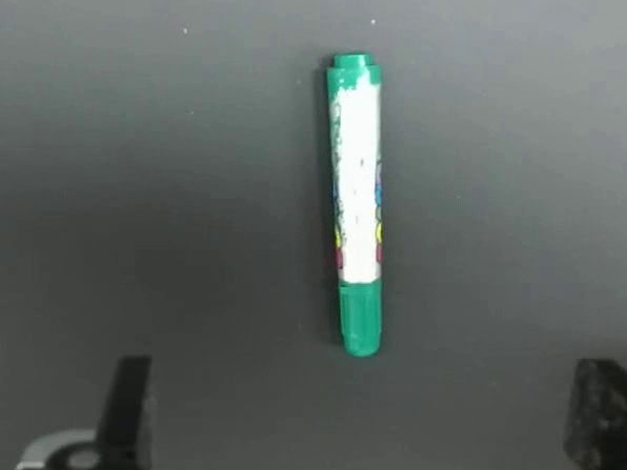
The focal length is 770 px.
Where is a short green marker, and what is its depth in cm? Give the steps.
Position in the image: (351, 74)
Opposite edges: (353, 54), (357, 355)
Apparent span = √((357 − 353)² + (355 − 54)²) = 301 px
Physical span ≈ 11.9 cm
Distance from the camera = focal length × physical span / apparent span = 770 × 11.9 / 301 = 30.4 cm
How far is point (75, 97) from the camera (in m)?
0.299
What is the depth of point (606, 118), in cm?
30.4
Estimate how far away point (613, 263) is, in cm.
32.2
